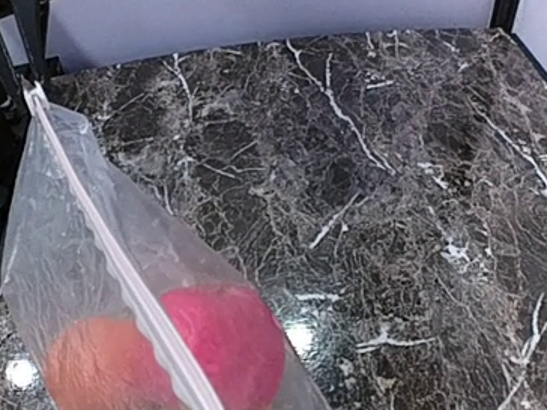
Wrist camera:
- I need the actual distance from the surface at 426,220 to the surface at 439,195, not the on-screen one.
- Going straight from the surface at 426,220 to the surface at 439,195 covers 3.8 cm.
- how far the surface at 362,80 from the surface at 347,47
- A straight line from the surface at 362,80 to the surface at 347,47 would be 8.1 cm long.
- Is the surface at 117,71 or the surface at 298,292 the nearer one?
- Between the surface at 117,71 and the surface at 298,292, the lens is nearest to the surface at 298,292.
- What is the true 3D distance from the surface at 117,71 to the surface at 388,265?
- The direct distance between the surface at 117,71 and the surface at 388,265 works out to 47.0 cm.
